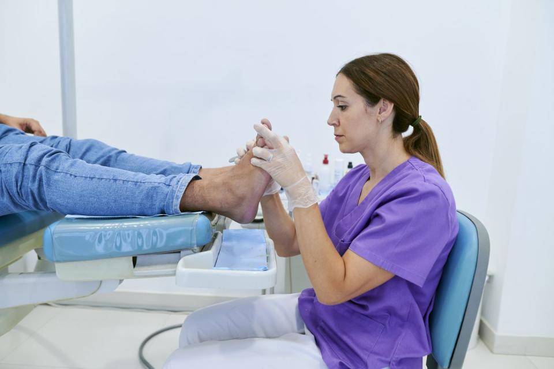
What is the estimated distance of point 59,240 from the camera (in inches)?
30.5

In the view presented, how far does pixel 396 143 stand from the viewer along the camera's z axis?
99 cm

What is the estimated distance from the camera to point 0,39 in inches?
76.6

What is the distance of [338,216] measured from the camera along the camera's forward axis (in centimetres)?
108

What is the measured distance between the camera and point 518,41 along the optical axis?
1.71m

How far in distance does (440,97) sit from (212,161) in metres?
1.14

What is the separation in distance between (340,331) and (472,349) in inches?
49.2

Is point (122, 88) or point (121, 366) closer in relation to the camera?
point (121, 366)

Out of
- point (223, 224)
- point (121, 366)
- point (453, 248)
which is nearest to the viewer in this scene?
point (453, 248)

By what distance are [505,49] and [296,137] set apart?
3.36 ft

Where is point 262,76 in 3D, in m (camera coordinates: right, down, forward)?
(-0.07, -0.52, 1.92)

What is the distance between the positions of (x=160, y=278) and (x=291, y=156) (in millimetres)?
1457

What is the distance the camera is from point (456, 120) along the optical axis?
6.17 feet

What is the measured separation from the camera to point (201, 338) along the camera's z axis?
96 centimetres

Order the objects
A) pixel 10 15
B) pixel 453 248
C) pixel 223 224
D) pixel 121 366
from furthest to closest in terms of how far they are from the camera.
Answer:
pixel 10 15
pixel 121 366
pixel 223 224
pixel 453 248

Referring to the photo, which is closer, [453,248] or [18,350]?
[453,248]

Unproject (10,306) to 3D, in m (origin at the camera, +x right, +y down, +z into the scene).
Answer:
(-0.61, 0.28, 0.92)

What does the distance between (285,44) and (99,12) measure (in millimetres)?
896

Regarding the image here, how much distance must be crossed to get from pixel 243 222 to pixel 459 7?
4.93 ft

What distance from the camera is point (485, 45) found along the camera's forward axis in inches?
71.6

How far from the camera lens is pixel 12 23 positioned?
6.30ft

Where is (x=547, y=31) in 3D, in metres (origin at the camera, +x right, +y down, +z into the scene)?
(1.05, -0.60, 1.55)

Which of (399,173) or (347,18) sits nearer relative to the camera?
(399,173)
